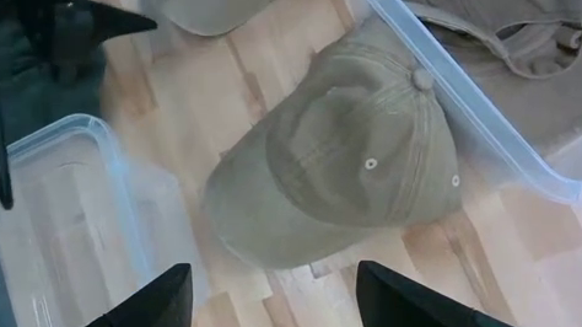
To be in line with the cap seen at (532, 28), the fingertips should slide 8.5 in right.
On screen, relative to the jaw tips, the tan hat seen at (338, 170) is higher.
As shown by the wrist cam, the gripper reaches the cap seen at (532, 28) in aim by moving up.
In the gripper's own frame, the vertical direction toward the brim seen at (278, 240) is down.
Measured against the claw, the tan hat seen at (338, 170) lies right.
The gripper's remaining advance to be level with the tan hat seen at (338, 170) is 8.1 in.
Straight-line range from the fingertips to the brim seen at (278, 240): 9.8 in.
